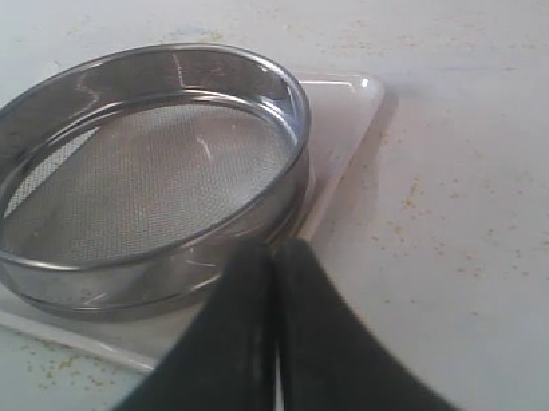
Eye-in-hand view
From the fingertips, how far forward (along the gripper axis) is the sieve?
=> 28.0 centimetres
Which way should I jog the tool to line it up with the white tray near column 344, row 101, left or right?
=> Right
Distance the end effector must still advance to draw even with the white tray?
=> 33.8 centimetres
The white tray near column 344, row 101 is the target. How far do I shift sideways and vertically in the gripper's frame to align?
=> 6.2 centimetres to the right, 8.0 centimetres down
